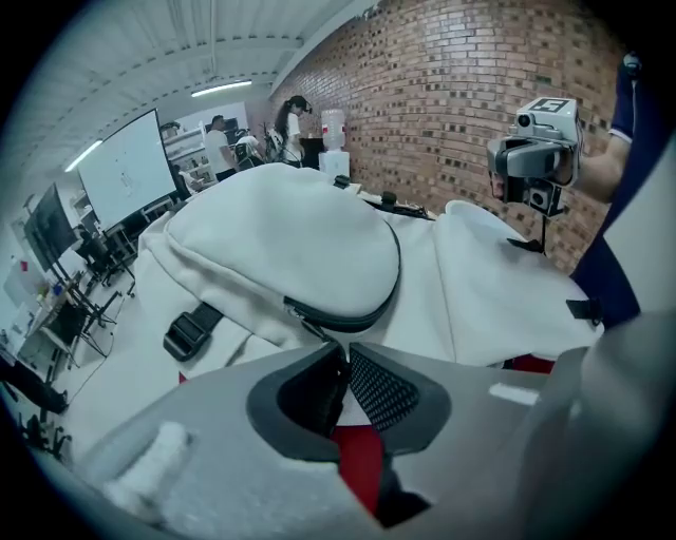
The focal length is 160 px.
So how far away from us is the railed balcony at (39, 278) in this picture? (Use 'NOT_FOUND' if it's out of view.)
NOT_FOUND
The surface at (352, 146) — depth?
159.4 cm
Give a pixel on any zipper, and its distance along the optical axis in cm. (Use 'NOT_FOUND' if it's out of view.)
(359, 322), 14.3 cm
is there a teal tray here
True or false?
false
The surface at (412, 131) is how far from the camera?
98.9 cm
